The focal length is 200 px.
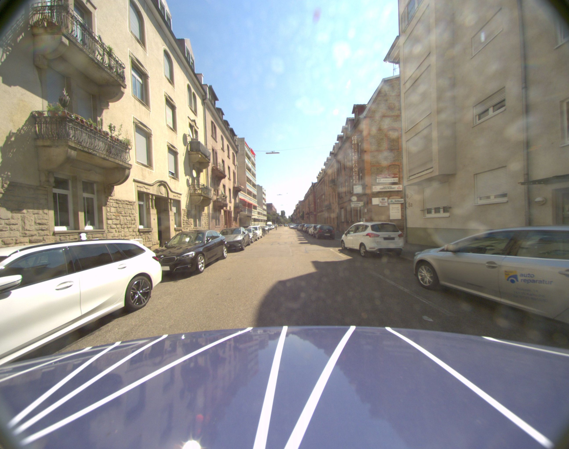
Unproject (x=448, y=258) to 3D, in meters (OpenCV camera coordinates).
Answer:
(3.08, 0.61, 3.77)

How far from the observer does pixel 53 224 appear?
6772 millimetres

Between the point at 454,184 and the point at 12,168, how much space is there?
52.0ft

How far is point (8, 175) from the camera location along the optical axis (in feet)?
18.3

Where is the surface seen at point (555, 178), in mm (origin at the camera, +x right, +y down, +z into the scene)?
(7648, -1369, 5669)

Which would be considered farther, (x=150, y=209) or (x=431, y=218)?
(x=150, y=209)

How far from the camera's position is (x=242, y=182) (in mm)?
42871

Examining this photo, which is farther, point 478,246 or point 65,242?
point 65,242

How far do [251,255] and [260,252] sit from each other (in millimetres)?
818

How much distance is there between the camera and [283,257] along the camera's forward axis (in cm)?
977

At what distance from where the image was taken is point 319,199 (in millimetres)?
51644

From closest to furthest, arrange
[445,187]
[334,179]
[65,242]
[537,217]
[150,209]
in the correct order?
[537,217]
[65,242]
[445,187]
[150,209]
[334,179]

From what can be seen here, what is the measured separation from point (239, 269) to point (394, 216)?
1759cm

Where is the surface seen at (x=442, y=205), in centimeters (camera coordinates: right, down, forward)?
(789, -109, 1008)

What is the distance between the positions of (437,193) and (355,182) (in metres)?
10.3

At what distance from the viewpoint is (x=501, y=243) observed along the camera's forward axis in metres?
3.07

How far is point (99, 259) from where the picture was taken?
11.4 feet

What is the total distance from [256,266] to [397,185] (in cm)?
1755

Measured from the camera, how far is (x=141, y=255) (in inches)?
176

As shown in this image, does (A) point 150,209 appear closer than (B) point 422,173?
No

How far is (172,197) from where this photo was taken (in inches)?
548

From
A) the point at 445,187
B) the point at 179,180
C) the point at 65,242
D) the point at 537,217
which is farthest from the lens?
the point at 179,180

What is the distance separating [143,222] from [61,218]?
13.6ft
